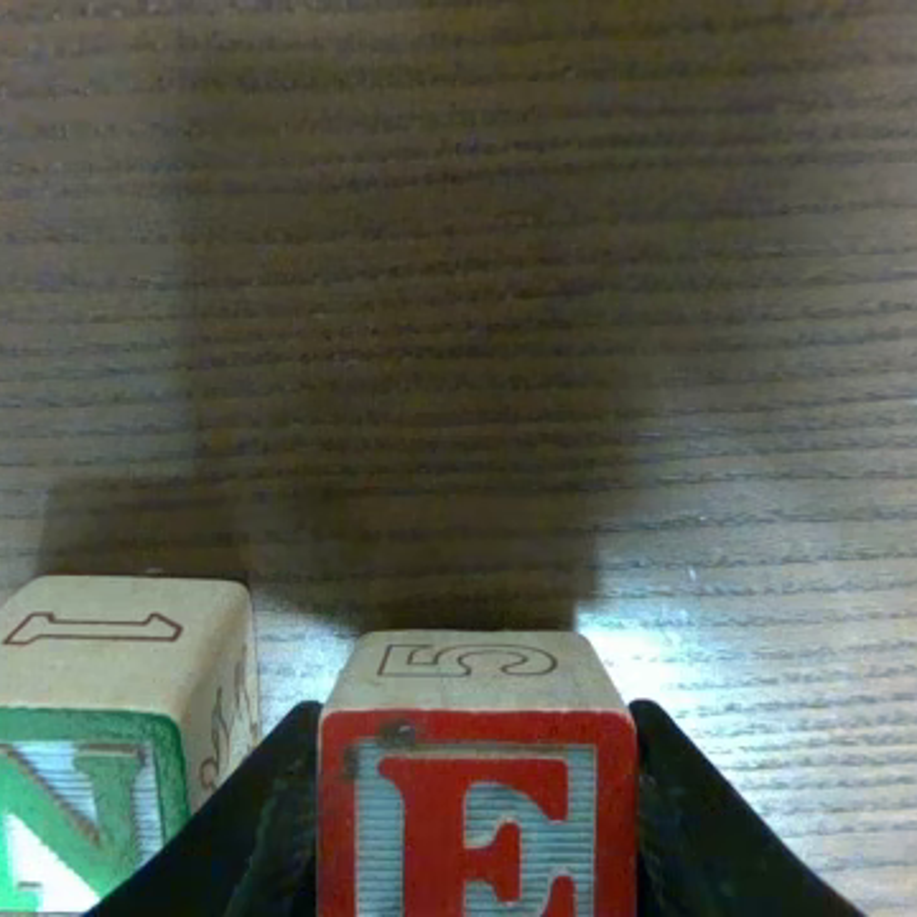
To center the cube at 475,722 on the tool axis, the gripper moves 2 mm right and 16 mm up.
